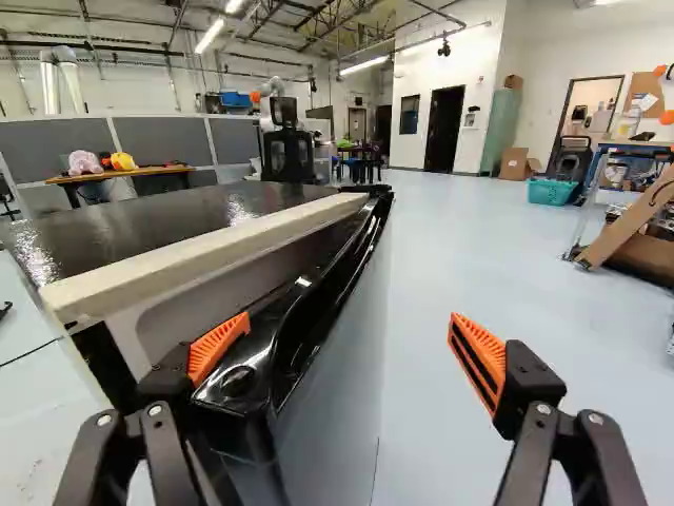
Q: Where along the depth axis is the point at (425, 70), counting from the camera in cm? No need to be exact. Write numbers in words.
A: Six hundred fifteen centimetres
Q: Where along the depth axis is the point at (408, 312), counting from the camera in cm? No need to be exact. Write numbers in words.
A: One hundred forty-one centimetres
Q: Where along the depth axis is the point at (504, 61), counting from the camera in cm? No need to be exact. Write numbers in words.
A: Five hundred sixteen centimetres
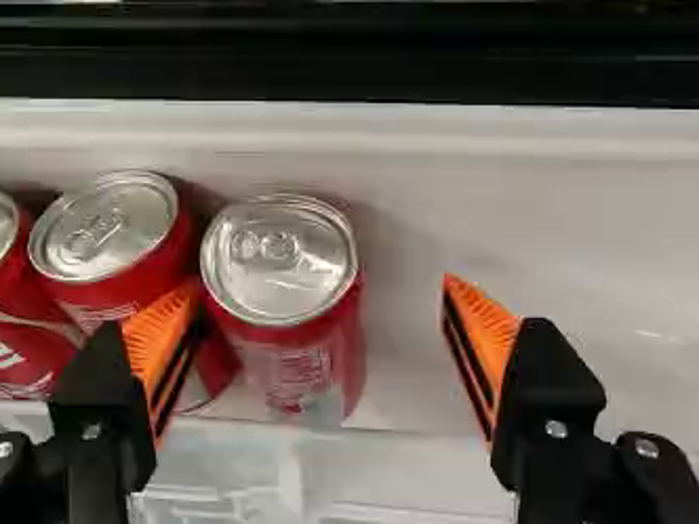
Q: Where along the depth axis is the point at (575, 432), counting from the camera in cm? No need to be exact. Write numbers in words.
A: Thirteen centimetres
Q: Where along the depth axis is the point at (262, 179), counting from the camera in cm? No need to be exact. Write numbers in words.
A: Eighteen centimetres
Q: Where along the depth axis is the point at (264, 510), counting from the camera in cm? No need to be exact. Write numbers in words.
A: Thirty-seven centimetres
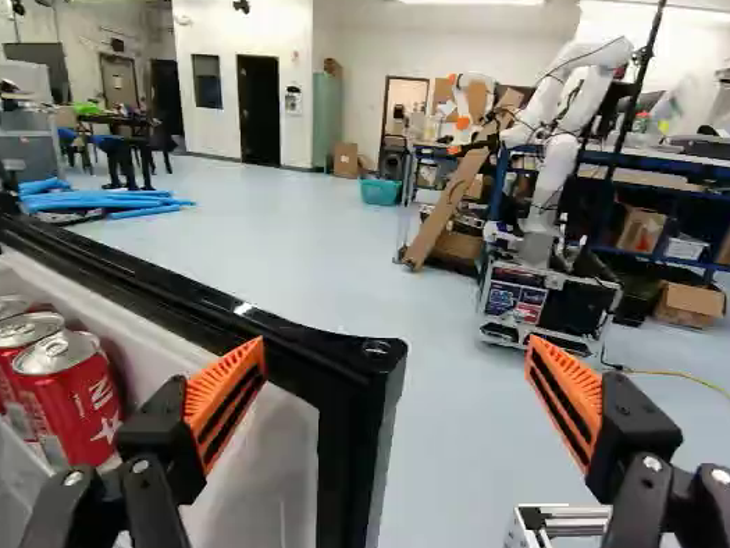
Q: Where along the depth axis is the point at (641, 256), counting from the camera in cm? No need to be exact. Write numbers in words.
A: One hundred ninety-two centimetres
Q: Where along the depth axis is the point at (200, 49), counting from the camera in cm? No need to be exact. Write numbers in words.
A: Six hundred thirty centimetres
Q: Where along the depth axis is the point at (164, 251), counting from the camera in cm? No need to be exact. Write numbers in words.
A: Two hundred forty-four centimetres
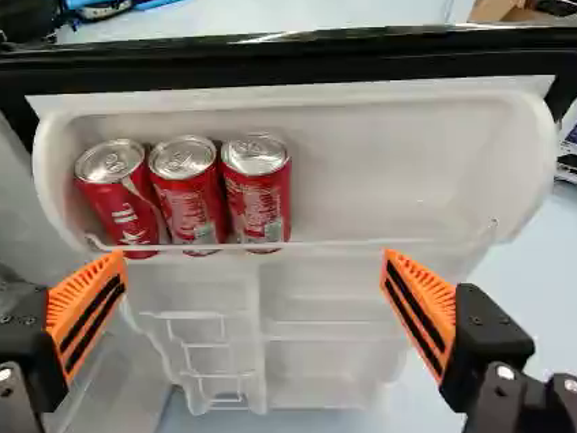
Q: Where along the depth axis is the point at (259, 289), counting from the camera in cm? No need to be exact. Write numbers in words.
A: Thirty-six centimetres
Q: Where along the depth axis is the point at (394, 6), counting from the camera in cm? No need to be exact. Write numbers in words.
A: Two hundred sixty-four centimetres
Q: Where along the depth axis is the point at (513, 12), counting from the camera in cm? No need to be exact. Write numbers in words.
A: One hundred seventy-four centimetres
